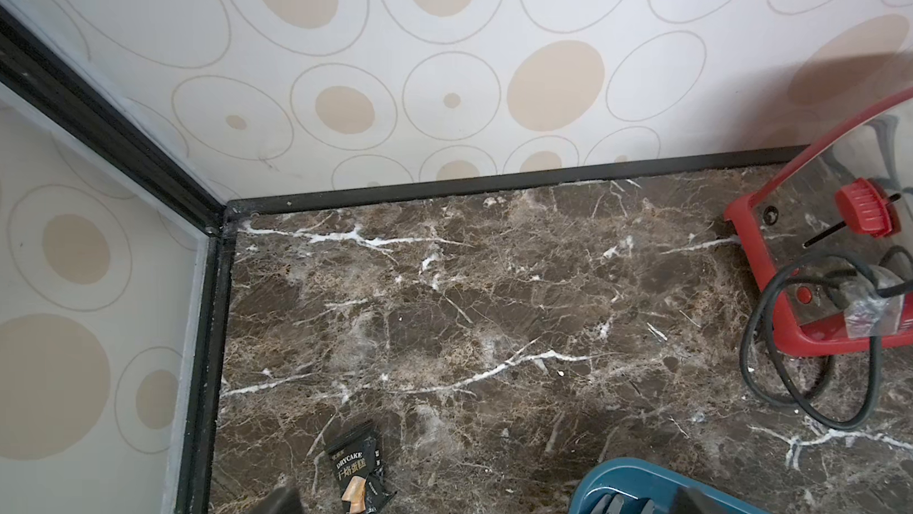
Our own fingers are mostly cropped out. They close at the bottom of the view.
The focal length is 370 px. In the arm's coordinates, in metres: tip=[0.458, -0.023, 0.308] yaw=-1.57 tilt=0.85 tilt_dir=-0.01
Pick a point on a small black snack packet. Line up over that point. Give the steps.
Small black snack packet: pixel (352, 453)
Going straight down, the gripper lands at: (483, 468)
Offset right in the image: about -0.124 m
Offset up in the image: about 0.013 m
Image right, in the arm's axes = (cos(yaw), sin(yaw)) = (cos(-1.57), sin(-1.57)) = (0.001, -1.000)
Image up, in the arm's axes = (-sin(yaw), cos(yaw)) = (1.000, 0.001)
Move = offset right * image right + offset up * image up = -0.124 * (0.001, -1.000) + 0.013 * (1.000, 0.001) = (0.013, 0.124) m
Goal = tip + move = (0.458, -0.023) + (0.013, 0.124) = (0.471, 0.101) m
Distance to move = sqrt(0.013^2 + 0.124^2) = 0.125 m
Lined up already (within 0.02 m)? 0.125 >= 0.02, so no
